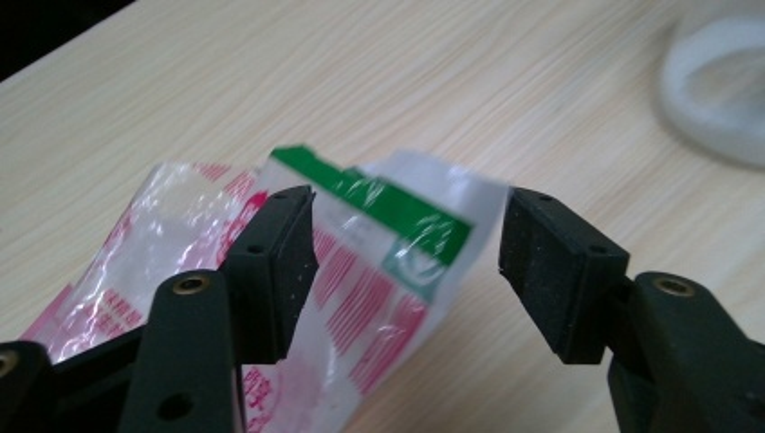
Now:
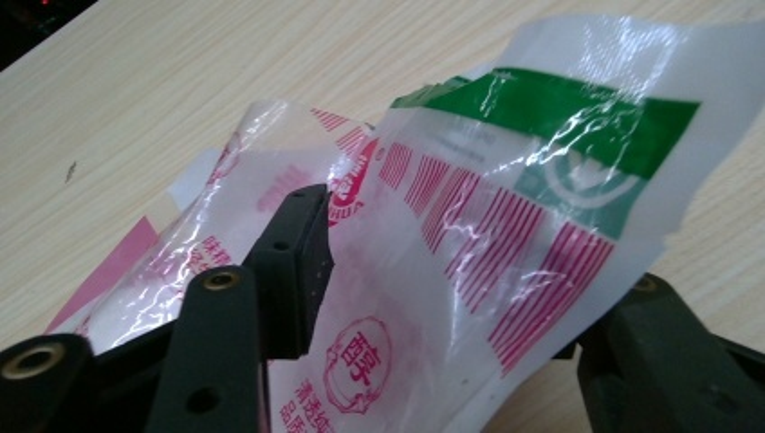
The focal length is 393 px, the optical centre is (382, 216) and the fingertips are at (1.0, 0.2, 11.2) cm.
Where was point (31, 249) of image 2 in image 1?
out of view
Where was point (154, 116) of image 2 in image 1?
[83, 185]
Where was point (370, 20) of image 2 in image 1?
[287, 101]
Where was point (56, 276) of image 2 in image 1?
out of view
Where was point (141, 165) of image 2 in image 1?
[69, 233]
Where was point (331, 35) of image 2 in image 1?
[253, 112]
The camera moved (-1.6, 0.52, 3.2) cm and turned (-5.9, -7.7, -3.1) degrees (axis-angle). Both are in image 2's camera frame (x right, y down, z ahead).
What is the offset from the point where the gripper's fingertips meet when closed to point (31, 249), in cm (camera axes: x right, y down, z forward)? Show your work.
Match in image 1: out of view, so can't triangulate
Estimated depth ~ 22.0 cm
Right of the camera ~ -19.9 cm
Down from the camera ~ 1.9 cm
From the fingertips = (right, down, depth) - fingertips = (-19.9, 1.9, 22.0) - (1.0, 0.2, 11.2) = (-20.9, 1.7, 10.8) cm
If I closed now, would that point be between the fingertips? no
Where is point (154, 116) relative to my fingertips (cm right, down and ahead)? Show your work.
Match in image 1: (83, 185)
Lens distortion: small, but the shift is too small to rely on once the turn is undone
Estimated depth ~ 23.8 cm
Right of the camera ~ -14.0 cm
Down from the camera ~ -6.2 cm
From the fingertips = (right, down, depth) - fingertips = (-14.0, -6.2, 23.8) - (1.0, 0.2, 11.2) = (-15.0, -6.4, 12.6) cm
If I closed now, would that point be between the fingertips? no
